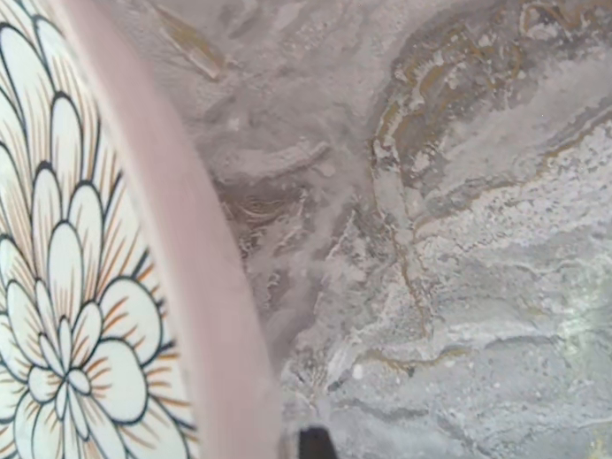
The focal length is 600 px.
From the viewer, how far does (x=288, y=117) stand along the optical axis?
0.273 metres

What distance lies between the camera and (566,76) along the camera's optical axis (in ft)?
0.819

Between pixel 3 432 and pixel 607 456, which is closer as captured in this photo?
pixel 3 432

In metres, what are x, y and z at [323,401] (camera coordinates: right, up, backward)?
(0.006, -0.065, -0.267)

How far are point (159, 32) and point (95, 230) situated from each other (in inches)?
6.99

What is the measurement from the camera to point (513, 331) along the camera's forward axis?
0.252 m

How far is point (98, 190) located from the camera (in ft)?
0.440

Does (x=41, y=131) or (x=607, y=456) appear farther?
(x=607, y=456)

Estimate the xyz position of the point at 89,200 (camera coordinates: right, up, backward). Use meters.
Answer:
(-0.051, 0.007, -0.138)

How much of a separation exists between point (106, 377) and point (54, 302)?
31 millimetres

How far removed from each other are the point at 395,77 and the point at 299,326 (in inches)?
4.38

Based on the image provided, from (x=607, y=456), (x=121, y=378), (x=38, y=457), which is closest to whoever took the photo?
(x=121, y=378)

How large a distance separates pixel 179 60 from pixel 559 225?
7.26 inches

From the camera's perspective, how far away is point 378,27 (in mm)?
266

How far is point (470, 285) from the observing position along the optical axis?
25.5cm

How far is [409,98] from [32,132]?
6.49 inches

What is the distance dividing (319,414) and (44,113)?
0.173 meters

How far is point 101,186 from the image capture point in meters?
0.133

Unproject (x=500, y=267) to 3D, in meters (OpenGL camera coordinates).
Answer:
(0.078, -0.012, -0.254)

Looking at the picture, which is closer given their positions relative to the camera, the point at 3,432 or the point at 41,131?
the point at 41,131

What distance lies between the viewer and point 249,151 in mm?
276

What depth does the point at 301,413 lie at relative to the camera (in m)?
0.269

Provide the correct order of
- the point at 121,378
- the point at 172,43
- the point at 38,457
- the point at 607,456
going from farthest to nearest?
the point at 172,43 → the point at 607,456 → the point at 38,457 → the point at 121,378
